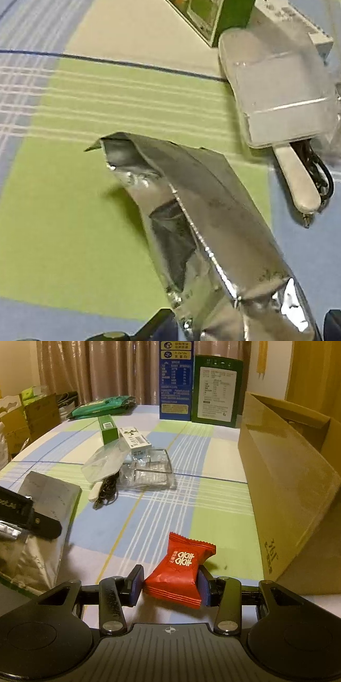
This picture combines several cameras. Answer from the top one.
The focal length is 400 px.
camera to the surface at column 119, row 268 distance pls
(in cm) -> Approximately 18.4 centimetres.
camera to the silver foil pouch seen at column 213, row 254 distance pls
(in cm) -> Approximately 13.7 centimetres.
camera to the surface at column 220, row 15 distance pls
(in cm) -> Approximately 26.9 centimetres.
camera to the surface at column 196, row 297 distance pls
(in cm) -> Approximately 13.9 centimetres.
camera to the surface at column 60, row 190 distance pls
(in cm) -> Approximately 20.7 centimetres.
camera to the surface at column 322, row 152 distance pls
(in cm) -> Approximately 23.8 centimetres.
